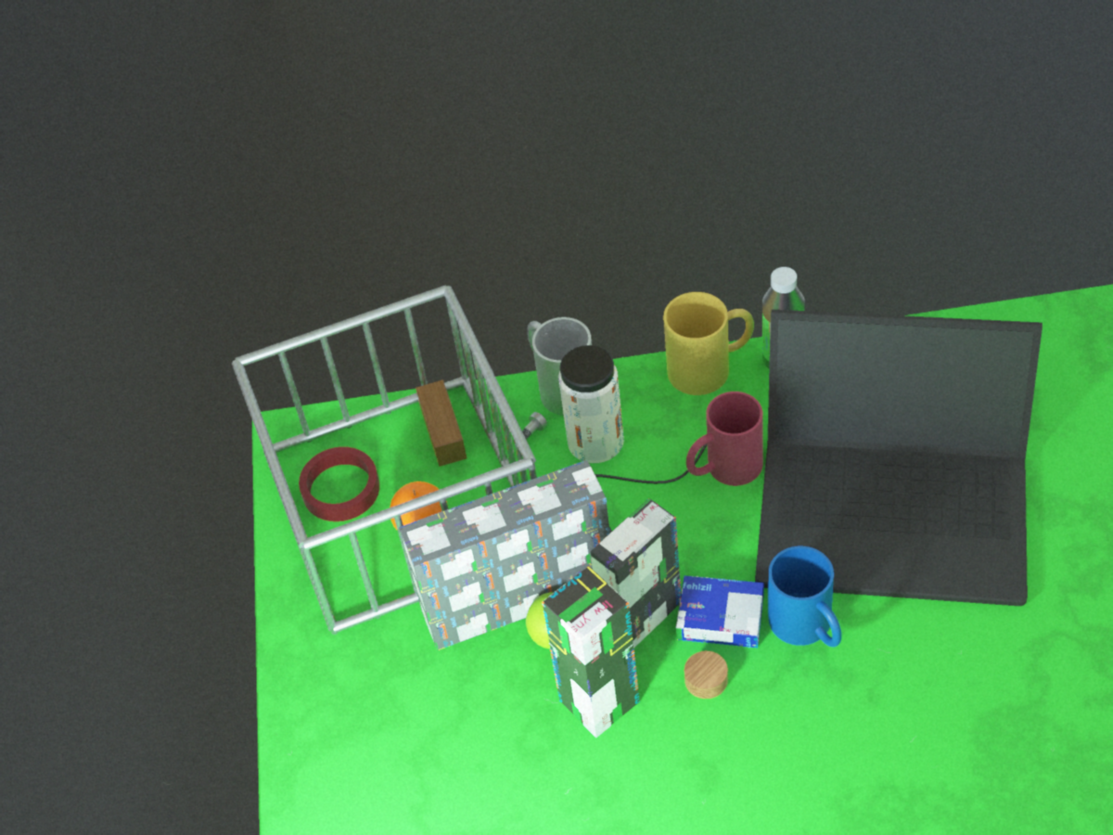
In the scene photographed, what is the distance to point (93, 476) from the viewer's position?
3.23 meters

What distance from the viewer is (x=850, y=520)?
2108mm

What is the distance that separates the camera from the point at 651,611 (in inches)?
79.74

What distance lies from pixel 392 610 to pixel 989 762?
2.241ft

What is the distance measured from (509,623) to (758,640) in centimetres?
28.3

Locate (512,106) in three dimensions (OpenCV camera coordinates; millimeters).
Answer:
(-90, -639, 3732)

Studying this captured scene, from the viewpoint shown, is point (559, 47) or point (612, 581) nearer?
point (612, 581)

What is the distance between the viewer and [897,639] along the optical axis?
2.02 m

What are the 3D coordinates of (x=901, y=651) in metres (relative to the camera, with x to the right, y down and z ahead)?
(0.382, 0.259, 2.009)

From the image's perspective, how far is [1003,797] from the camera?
1.89 m

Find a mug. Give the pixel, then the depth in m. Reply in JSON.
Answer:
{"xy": [703, 353], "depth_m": 2.197}

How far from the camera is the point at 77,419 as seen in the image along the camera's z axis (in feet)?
10.88

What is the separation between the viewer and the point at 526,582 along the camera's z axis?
202.6 cm

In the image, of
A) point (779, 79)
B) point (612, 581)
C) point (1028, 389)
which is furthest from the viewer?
point (779, 79)

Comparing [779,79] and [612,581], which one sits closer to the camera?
[612,581]

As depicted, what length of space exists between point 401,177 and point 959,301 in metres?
1.13

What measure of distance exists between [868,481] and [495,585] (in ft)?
1.53

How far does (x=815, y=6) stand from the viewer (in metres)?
3.84

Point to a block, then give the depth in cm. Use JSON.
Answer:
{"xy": [441, 423], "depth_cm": 221.5}
